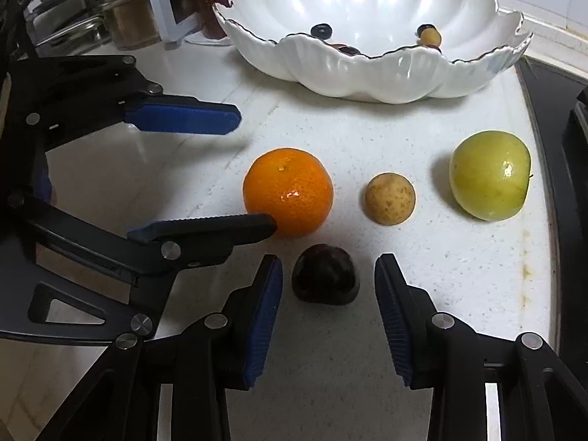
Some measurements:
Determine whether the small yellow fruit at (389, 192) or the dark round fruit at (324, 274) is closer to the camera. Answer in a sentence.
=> Between the small yellow fruit at (389, 192) and the dark round fruit at (324, 274), the one that comes first in depth is the dark round fruit.
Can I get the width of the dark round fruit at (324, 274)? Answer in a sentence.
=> The dark round fruit at (324, 274) has a width of 28 millimetres.
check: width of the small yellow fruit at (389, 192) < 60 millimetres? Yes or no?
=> Yes.
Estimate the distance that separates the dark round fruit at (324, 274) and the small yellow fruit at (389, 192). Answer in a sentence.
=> The distance separating the dark round fruit at (324, 274) and the small yellow fruit at (389, 192) is roughly 51 millimetres.
